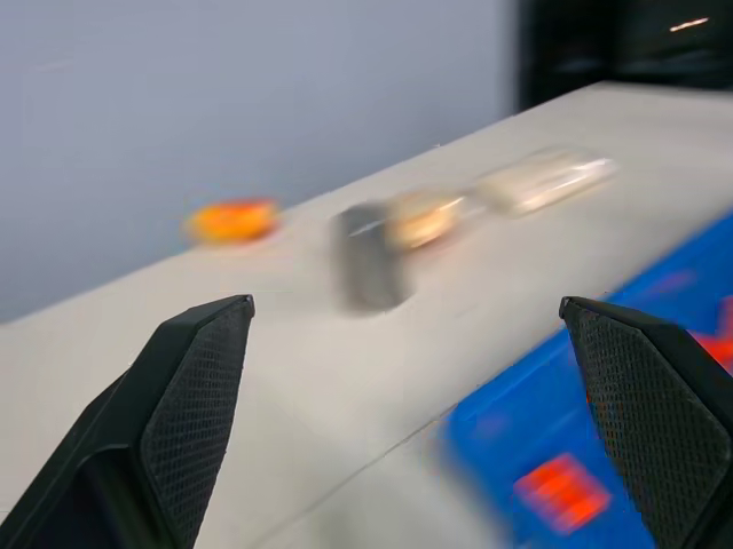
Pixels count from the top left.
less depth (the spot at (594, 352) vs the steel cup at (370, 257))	spot at (594, 352)
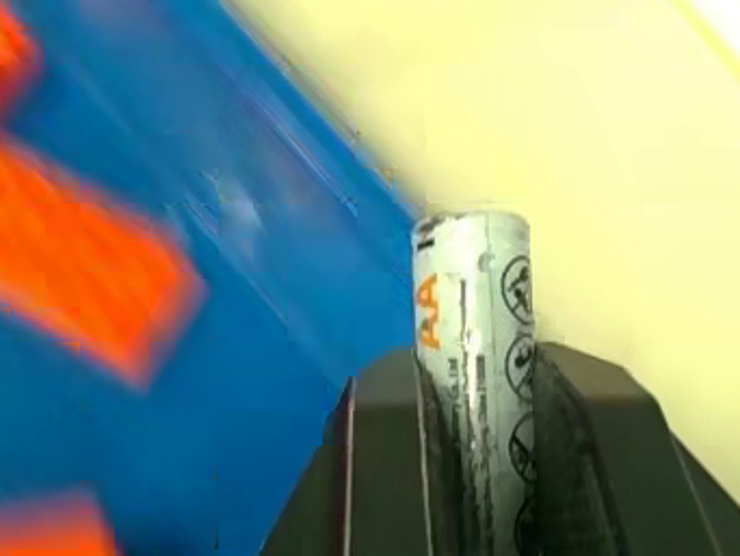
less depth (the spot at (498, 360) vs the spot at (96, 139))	spot at (498, 360)
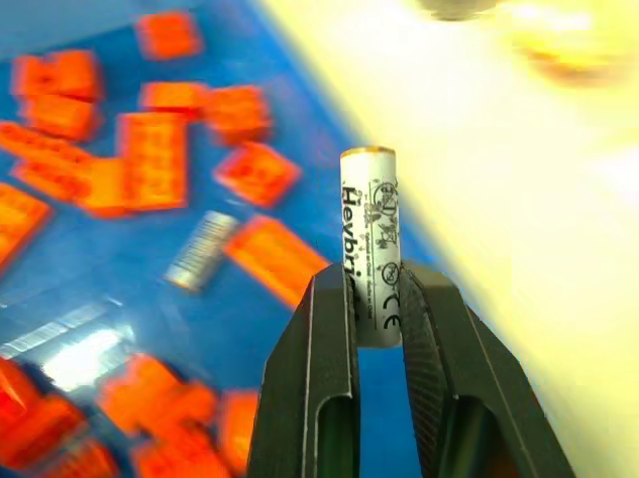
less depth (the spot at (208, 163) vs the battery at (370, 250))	battery at (370, 250)
